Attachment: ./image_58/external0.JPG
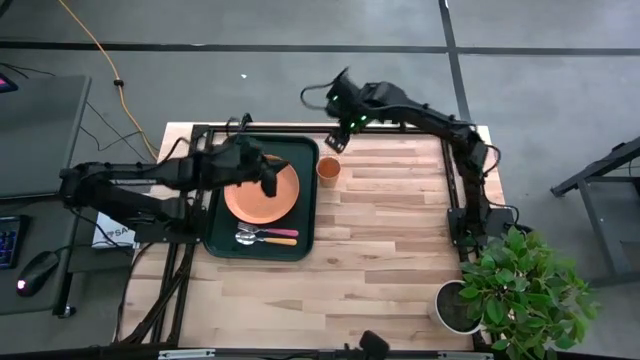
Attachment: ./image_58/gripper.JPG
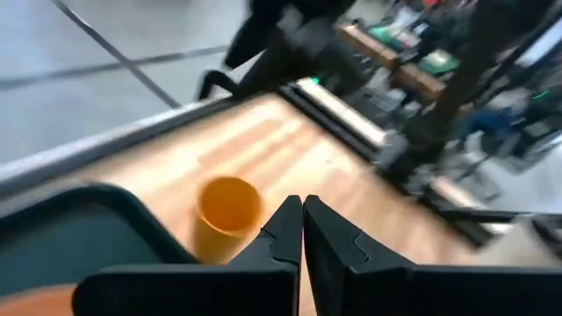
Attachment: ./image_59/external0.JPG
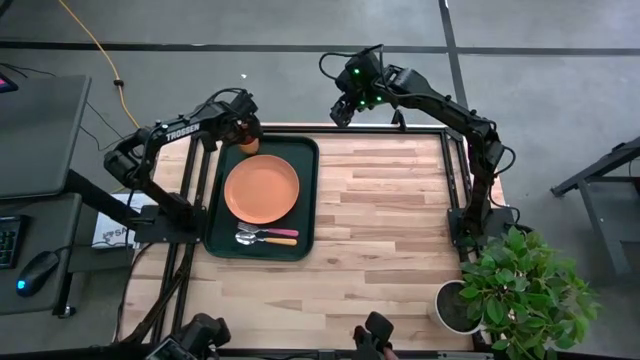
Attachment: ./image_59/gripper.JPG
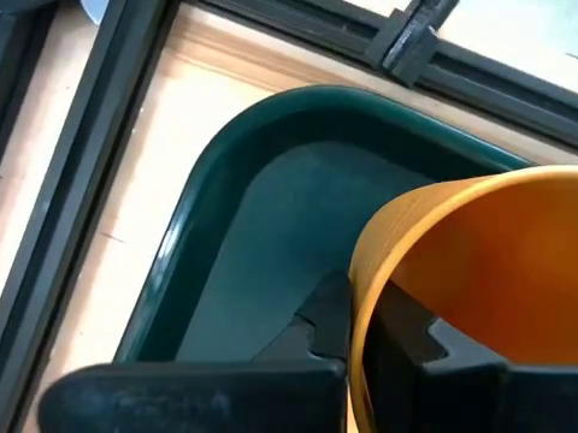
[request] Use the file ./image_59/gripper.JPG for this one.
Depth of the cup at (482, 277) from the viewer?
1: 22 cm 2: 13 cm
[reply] 2
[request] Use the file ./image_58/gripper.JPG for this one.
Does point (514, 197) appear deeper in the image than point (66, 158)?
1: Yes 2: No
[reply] 1
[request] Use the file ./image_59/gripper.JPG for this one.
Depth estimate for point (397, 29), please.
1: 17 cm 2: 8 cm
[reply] 1
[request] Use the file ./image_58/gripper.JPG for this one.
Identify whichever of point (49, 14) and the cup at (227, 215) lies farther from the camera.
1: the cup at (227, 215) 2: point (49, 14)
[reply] 2
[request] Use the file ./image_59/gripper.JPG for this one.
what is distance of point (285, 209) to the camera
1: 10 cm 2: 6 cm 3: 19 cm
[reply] 3
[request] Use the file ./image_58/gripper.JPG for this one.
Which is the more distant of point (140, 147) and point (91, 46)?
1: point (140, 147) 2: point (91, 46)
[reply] 2
